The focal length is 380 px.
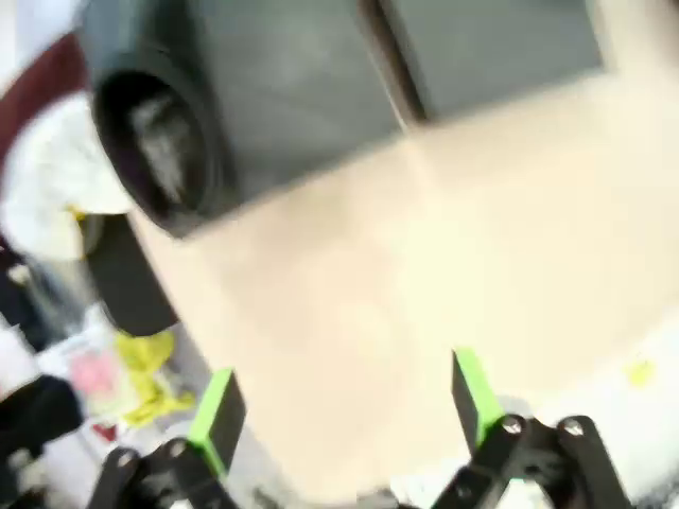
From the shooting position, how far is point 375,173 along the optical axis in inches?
14.36

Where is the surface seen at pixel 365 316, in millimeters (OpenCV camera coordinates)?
(25, 56, 388)

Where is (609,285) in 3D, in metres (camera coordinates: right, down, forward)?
(0.324, 0.030, 0.386)

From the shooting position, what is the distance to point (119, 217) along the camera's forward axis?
0.893 metres

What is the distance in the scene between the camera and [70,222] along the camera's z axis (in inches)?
31.10

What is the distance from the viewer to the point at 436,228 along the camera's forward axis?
0.374 metres

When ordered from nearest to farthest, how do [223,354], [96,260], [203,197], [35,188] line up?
[203,197] → [223,354] → [35,188] → [96,260]

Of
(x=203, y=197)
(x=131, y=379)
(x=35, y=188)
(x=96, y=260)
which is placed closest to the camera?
(x=203, y=197)

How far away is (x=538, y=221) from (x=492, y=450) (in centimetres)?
34.6

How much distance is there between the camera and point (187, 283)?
1.251 feet

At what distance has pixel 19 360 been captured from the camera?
1.340m

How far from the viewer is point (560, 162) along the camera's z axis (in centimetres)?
36.2

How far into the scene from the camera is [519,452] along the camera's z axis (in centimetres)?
8.6

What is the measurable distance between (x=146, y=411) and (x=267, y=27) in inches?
53.68

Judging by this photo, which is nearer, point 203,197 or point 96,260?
point 203,197

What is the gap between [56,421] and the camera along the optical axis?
0.944m

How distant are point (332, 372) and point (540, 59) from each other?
0.371m

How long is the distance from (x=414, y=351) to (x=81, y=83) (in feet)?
2.236

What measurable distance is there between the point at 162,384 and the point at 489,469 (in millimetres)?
1398

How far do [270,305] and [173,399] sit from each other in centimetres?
110.9

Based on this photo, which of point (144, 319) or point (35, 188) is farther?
point (144, 319)

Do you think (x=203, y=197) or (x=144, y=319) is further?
(x=144, y=319)

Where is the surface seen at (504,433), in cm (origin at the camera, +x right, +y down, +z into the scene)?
(4.5, 4.7, 9.2)
